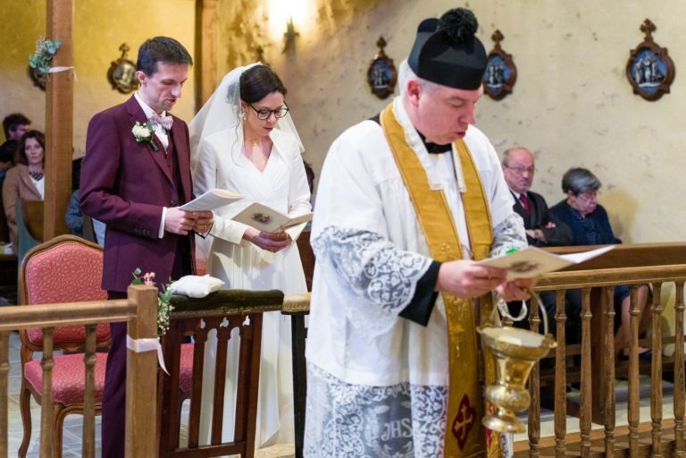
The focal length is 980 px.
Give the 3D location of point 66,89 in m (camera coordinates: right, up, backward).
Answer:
(-1.60, 0.81, -5.69)

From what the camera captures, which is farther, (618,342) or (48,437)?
(618,342)

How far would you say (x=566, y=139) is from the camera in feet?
23.7

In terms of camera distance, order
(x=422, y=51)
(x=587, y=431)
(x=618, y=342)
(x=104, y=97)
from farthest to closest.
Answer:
(x=104, y=97)
(x=618, y=342)
(x=587, y=431)
(x=422, y=51)

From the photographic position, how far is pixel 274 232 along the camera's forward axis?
410cm

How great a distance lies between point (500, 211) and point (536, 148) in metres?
4.74

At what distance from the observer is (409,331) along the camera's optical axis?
103 inches

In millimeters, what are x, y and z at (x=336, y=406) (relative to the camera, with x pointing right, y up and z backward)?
(-18, -474, -2623)

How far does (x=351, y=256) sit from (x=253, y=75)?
6.02ft

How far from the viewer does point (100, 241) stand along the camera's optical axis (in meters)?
6.58

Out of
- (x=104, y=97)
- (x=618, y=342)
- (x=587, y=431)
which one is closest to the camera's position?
(x=587, y=431)

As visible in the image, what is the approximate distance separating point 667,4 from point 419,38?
14.8 ft

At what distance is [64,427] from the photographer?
5.37 meters

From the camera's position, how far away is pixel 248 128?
4.25 meters

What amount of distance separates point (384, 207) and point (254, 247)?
1.69 metres

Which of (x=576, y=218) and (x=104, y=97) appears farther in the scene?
(x=104, y=97)

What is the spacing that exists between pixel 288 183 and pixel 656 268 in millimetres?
1620

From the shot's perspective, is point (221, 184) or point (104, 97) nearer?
point (221, 184)

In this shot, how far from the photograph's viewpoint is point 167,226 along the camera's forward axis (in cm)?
374

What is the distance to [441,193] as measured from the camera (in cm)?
267

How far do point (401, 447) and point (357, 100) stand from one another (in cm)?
663

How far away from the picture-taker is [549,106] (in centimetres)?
732

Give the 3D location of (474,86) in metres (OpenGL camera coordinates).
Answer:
(0.34, 0.37, -2.56)
